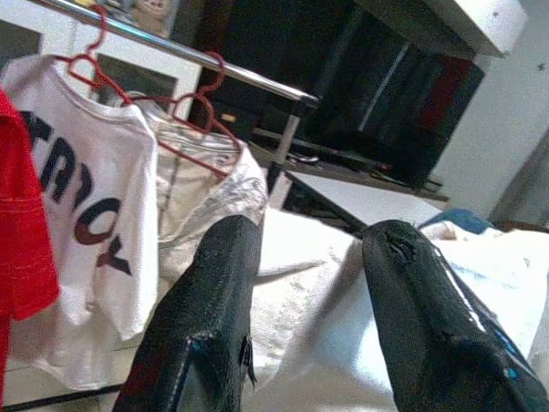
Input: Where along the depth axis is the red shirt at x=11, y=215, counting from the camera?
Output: 0.450 meters
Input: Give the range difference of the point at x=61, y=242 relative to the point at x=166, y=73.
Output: -0.473 meters
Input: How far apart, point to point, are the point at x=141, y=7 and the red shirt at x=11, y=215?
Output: 0.946 meters
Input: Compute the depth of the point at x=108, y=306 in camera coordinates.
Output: 0.537 meters
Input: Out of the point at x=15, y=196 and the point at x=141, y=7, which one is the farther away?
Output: the point at x=141, y=7
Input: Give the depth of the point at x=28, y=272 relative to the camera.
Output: 0.482 meters
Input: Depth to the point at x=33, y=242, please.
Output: 0.473 meters
